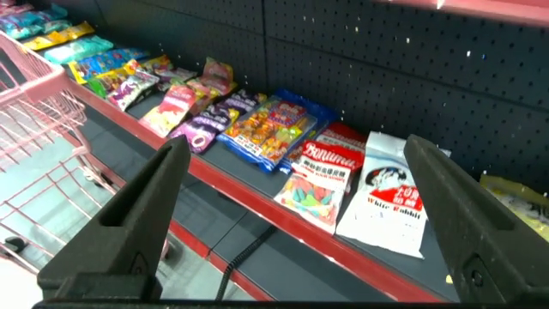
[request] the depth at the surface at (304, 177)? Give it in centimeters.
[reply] Approx. 56.1 centimeters.
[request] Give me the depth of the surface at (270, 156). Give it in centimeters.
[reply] Approx. 59.7 centimeters.
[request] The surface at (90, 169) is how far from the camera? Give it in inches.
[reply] Approx. 43.2 inches.
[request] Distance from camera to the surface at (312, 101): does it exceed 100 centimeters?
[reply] No.
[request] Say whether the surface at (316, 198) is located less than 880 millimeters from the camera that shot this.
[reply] Yes.
